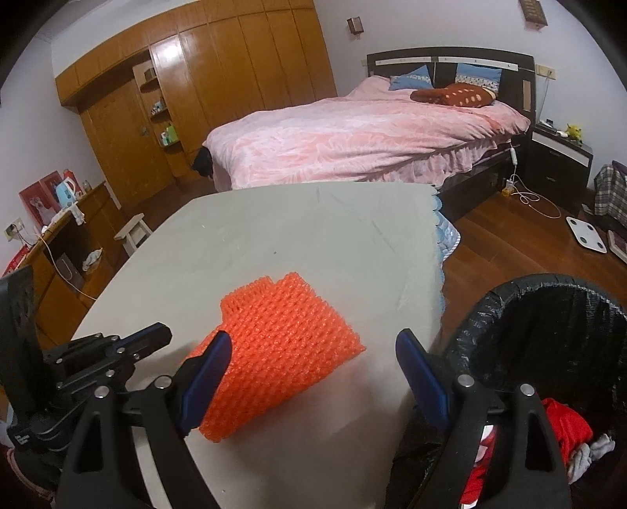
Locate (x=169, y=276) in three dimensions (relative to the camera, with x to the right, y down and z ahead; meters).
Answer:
(-0.222, 0.015, 0.326)

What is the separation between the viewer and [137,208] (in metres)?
2.773

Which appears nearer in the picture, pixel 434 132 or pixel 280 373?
pixel 280 373

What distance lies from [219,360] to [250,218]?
1.072 feet

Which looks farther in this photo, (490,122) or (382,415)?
(490,122)

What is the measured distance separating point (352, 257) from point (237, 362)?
166 millimetres

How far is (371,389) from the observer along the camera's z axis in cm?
15.9

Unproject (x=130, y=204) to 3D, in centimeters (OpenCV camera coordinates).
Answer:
(-272.9, -93.6, 274.5)

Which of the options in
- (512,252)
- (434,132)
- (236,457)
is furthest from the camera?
(512,252)

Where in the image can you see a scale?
(588,235)

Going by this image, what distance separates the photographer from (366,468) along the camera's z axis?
4.52 inches

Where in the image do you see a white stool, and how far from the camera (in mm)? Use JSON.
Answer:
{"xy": [133, 231], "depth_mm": 1491}

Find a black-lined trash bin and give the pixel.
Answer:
(549, 313)

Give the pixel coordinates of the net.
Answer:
(282, 345)

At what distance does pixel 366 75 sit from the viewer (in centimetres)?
226.0

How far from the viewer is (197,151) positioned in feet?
8.314

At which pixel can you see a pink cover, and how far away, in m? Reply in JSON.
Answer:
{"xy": [372, 137], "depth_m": 0.663}

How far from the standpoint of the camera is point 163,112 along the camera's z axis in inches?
84.64

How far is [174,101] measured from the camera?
2.015 metres

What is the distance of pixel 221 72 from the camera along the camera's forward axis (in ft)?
6.797

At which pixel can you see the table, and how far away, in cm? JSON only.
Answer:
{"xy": [294, 235], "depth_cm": 32.5}

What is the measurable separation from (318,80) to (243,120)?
2.077m

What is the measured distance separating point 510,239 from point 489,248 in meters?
0.167
